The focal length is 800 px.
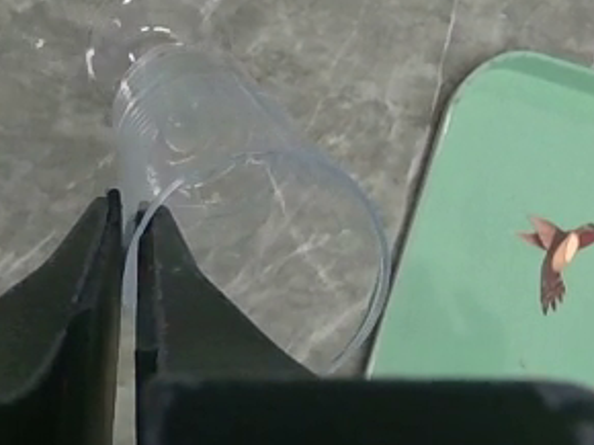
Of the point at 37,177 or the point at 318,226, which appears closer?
the point at 37,177

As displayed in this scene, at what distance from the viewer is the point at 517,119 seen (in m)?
0.46

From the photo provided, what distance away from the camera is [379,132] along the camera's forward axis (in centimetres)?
43.3

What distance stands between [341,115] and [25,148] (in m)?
0.16

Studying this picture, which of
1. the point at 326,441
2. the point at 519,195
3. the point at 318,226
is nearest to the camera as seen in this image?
the point at 326,441

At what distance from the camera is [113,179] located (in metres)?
0.38

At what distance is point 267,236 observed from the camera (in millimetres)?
428

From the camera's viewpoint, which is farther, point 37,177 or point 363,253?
point 363,253

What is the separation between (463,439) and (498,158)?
444 mm

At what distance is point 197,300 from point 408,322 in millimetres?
380

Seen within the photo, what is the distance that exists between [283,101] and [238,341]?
327 millimetres

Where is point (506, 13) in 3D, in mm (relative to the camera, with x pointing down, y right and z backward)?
(-114, 113, -446)

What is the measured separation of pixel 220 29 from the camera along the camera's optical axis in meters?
0.38

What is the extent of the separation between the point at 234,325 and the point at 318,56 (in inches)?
13.01

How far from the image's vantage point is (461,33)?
438 millimetres

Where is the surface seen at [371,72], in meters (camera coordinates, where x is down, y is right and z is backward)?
(-0.078, 0.038, -0.421)

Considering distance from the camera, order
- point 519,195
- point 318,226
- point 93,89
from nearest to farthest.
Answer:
point 93,89, point 318,226, point 519,195

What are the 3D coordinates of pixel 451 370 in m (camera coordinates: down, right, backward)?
(0.083, 0.086, -0.490)

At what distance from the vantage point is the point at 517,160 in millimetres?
470

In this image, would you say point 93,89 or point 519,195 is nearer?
point 93,89

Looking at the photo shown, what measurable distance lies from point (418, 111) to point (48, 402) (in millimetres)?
393

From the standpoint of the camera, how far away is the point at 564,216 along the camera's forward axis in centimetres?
49.4

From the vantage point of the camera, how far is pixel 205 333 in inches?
3.48
